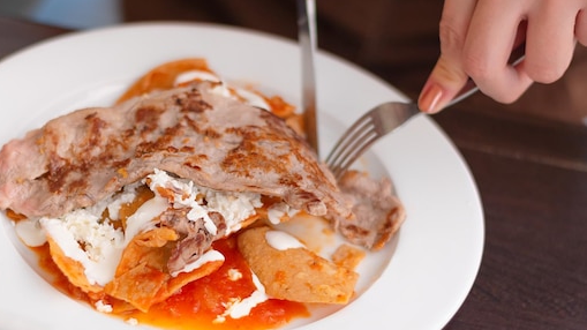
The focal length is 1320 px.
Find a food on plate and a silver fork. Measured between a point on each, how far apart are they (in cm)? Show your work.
Food on plate: pixel (187, 201), depth ≈ 59.5 cm
Silver fork: pixel (384, 126), depth ≈ 65.0 cm
Difference across the image ≈ 10.3 cm
Depth difference = 65.0 − 59.5 = 5.5 cm
Total distance = √(difference across the image² + depth difference²) = √(10.3² + 5.5²) = 11.7 cm
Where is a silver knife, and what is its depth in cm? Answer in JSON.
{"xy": [308, 66], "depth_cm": 69.5}
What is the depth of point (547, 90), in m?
0.85
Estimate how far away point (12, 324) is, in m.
0.49
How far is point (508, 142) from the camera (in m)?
0.71
